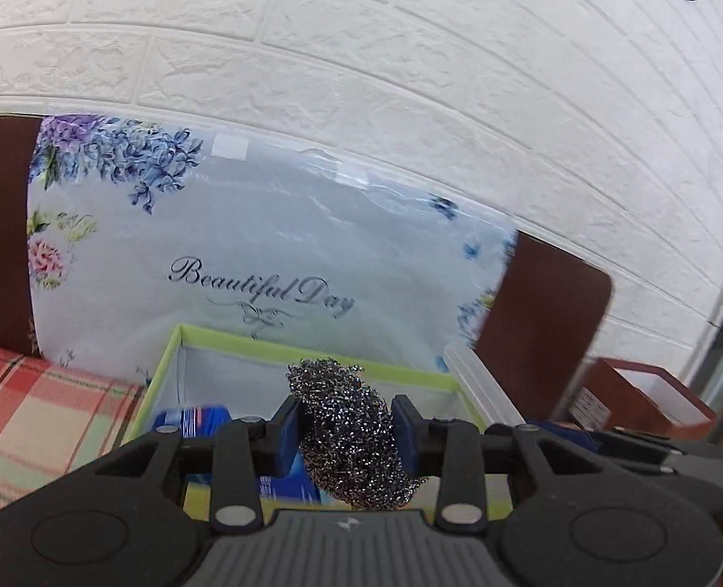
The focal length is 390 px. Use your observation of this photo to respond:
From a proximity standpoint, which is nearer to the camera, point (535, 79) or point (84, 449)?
point (84, 449)

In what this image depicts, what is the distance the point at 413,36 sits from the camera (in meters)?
0.299

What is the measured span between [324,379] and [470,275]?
10.94 inches

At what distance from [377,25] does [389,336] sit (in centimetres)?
30.8

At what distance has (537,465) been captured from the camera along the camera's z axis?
7.3 cm

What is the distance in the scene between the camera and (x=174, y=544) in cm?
4.6

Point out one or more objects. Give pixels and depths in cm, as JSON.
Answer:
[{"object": "green-rimmed box", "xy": [259, 345], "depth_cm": 32.2}]

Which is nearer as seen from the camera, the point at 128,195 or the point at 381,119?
the point at 128,195

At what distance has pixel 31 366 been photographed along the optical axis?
0.944ft

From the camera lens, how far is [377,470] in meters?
0.128

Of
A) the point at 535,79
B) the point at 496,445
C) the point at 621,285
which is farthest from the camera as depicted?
the point at 621,285

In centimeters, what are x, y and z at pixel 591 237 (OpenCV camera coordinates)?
(30.2, -7.7, 43.5)

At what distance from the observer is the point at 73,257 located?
280mm

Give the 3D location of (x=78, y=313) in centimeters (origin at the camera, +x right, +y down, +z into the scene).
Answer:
(-27.8, 1.6, 30.3)

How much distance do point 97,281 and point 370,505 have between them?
12.39 inches

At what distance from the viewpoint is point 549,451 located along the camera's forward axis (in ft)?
0.276

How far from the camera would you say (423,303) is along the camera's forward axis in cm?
38.7

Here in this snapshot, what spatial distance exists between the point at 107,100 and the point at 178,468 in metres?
0.337
